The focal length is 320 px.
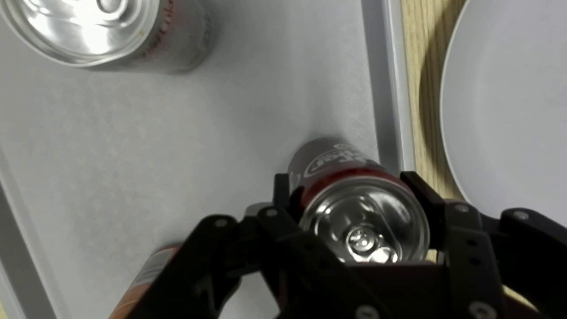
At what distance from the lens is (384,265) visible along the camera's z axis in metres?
0.094

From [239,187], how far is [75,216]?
120 mm

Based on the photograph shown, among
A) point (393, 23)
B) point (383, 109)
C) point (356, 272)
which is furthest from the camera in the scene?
point (383, 109)

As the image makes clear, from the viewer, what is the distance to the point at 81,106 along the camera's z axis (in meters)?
0.216

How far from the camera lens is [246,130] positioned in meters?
0.226

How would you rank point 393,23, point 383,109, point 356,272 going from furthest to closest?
1. point 383,109
2. point 393,23
3. point 356,272

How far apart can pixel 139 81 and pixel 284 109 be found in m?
0.098

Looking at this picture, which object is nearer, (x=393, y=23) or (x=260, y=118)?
(x=393, y=23)

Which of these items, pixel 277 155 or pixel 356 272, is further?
pixel 277 155

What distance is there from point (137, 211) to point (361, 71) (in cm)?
18.8

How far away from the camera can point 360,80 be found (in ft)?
0.731

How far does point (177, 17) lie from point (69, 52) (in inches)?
1.59

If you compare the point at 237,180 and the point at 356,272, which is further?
the point at 237,180

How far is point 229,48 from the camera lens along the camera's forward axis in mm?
213

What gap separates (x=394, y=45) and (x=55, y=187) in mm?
250

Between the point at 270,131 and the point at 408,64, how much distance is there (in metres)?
0.107

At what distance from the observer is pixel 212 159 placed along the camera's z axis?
0.230m

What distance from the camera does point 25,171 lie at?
22.4 centimetres

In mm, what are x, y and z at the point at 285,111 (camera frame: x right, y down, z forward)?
(-1, -31, 225)

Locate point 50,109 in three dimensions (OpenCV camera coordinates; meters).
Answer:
(-0.157, -0.031, 0.216)

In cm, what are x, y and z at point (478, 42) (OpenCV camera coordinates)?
(12.9, -7.7, 21.8)

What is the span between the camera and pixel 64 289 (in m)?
0.247

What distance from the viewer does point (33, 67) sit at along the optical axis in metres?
0.209
